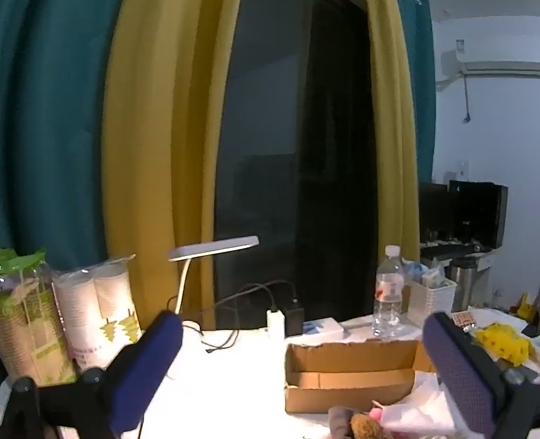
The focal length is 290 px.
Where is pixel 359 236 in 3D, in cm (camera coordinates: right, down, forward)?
(42.7, 8.1, 134.2)

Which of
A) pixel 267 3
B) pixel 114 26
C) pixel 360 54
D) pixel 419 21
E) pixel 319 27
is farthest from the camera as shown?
pixel 419 21

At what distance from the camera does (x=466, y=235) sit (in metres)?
1.680

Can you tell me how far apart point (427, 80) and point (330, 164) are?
40.44 inches

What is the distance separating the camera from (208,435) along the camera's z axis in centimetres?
33.5

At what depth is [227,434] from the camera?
1.116 ft

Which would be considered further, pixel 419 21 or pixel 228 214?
pixel 419 21

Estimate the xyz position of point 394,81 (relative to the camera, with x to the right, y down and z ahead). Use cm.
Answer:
(52.8, -61.6, 108.2)

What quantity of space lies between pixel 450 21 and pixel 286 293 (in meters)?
2.547

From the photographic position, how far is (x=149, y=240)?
62.0 centimetres

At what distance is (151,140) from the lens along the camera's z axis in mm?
580

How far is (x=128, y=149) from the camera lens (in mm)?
567

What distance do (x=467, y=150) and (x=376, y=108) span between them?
1.339m

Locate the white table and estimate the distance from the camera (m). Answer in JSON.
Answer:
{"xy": [218, 438], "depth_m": 0.330}

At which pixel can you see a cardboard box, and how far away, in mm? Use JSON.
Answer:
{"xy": [350, 374], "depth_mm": 480}

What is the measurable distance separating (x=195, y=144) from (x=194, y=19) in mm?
373

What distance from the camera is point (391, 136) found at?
111.8 cm

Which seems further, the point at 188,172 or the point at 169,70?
the point at 188,172

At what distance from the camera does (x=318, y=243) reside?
4.325 ft
